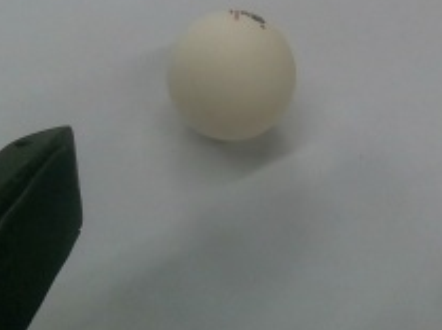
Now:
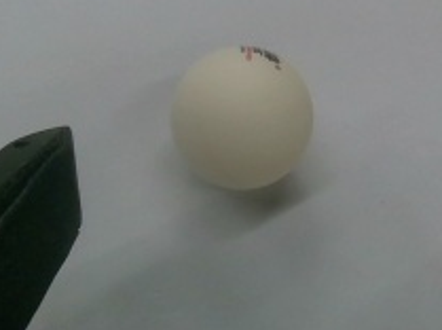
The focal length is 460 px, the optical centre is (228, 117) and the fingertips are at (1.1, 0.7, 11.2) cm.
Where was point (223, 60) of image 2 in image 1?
[213, 21]
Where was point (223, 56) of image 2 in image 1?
[213, 18]
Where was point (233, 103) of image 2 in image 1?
[222, 58]
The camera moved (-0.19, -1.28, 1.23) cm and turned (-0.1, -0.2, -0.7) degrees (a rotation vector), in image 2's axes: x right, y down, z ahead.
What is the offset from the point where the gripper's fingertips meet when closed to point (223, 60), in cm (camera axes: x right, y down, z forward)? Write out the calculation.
In image 1: (213, 21)
Lens distortion: small
Without the rotation = (213, 21) rotated by (0.1, 0.2, 0.7) degrees = (216, 20)
Shift in y = 20 − 60 = -40 px
Pixels from centre = 20 − 117 = -97 px
Depth = (focal length × move down − pixels from centre × move ahead) / shift = (460 × (-1.28) − (-97) × 1.23) / (-40) = (-588.8 − (-119.31)) / (-40) = -469.49 / (-40) = 11.7 cm
Right of the camera = (x − centre x) × depth / focal length = (223 − 228) × 11.7 / 460 = -0.1 cm
Down from the camera = (y − centre y) × depth / focal length = (60 − 117) × 11.7 / 460 = -1.4 cm
Offset = (right, down, depth) − fingertips = (-0.1, -1.4, 11.7) − (1.1, 0.7, 11.2) = (-1.2, -2.1, 0.5) cm
Would closing now pinch that exact spot? no
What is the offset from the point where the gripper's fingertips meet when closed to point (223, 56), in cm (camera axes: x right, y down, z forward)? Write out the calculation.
In image 1: (213, 18)
Lens distortion: small
Without the rotation = (213, 18) rotated by (0.1, 0.2, 0.7) degrees = (216, 17)
Shift in y = 17 − 56 = -39 px
Pixels from centre = 17 − 117 = -100 px
Depth = (focal length × move down − pixels from centre × move ahead) / shift = (460 × (-1.28) − (-100) × 1.23) / (-39) = (-588.8 − (-123)) / (-39) = -465.8 / (-39) = 11.9 cm
Right of the camera = (x − centre x) × depth / focal length = (223 − 228) × 11.9 / 460 = -0.1 cm
Down from the camera = (y − centre y) × depth / focal length = (56 − 117) × 11.9 / 460 = -1.6 cm
Offset = (right, down, depth) − fingertips = (-0.1, -1.6, 11.9) − (1.1, 0.7, 11.2) = (-1.2, -2.3, 0.7) cm
Would closing now pinch that exact spot? no
